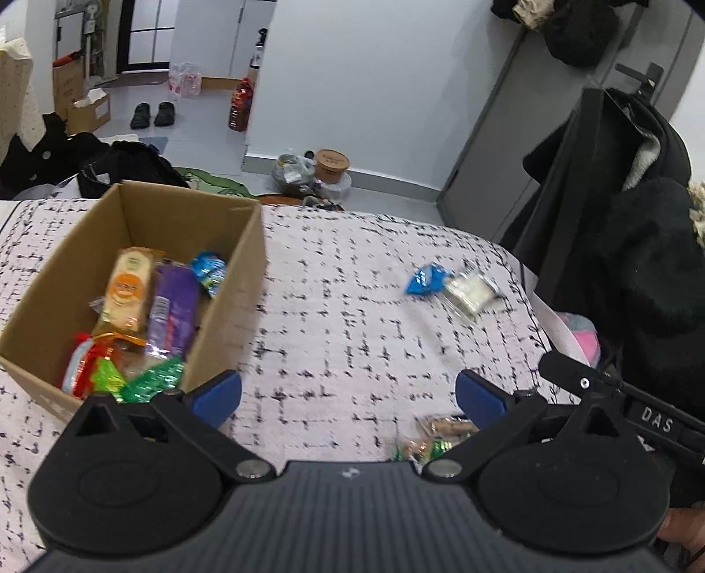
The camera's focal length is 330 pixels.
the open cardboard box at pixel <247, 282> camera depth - 25.9 cm
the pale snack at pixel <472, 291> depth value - 38.5 cm
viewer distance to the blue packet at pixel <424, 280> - 36.3 cm
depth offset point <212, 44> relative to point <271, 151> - 39.5 cm
